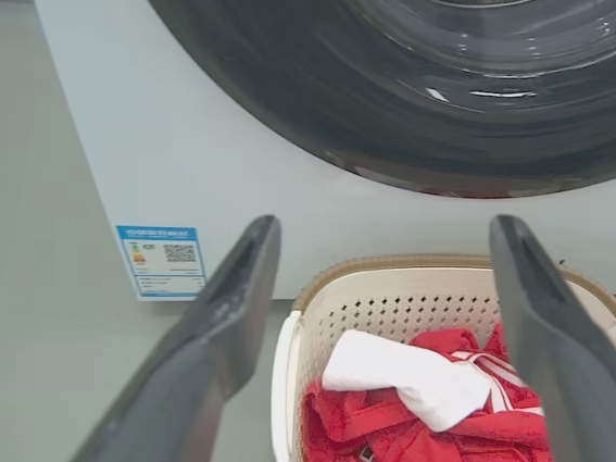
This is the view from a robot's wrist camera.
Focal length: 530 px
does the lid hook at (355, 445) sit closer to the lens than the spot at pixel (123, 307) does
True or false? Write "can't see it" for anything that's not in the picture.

can't see it

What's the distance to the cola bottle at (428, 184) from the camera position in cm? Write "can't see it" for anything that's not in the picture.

can't see it

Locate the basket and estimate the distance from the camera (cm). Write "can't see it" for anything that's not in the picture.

(397, 303), 50.3 centimeters

